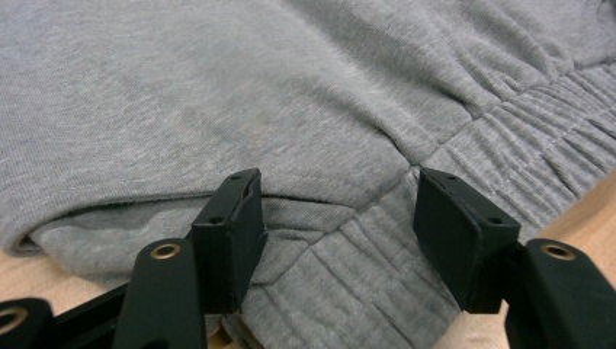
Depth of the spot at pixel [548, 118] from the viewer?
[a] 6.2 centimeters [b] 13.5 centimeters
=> b
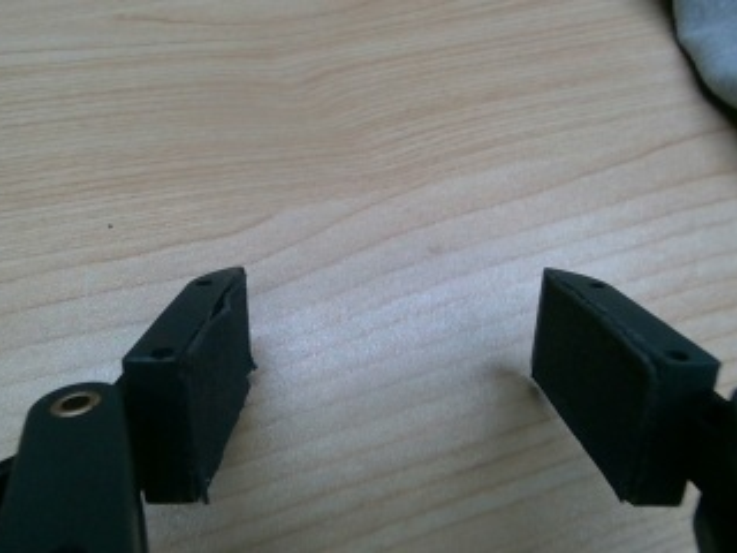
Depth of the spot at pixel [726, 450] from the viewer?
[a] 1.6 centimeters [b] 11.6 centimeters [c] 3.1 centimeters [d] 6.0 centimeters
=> d
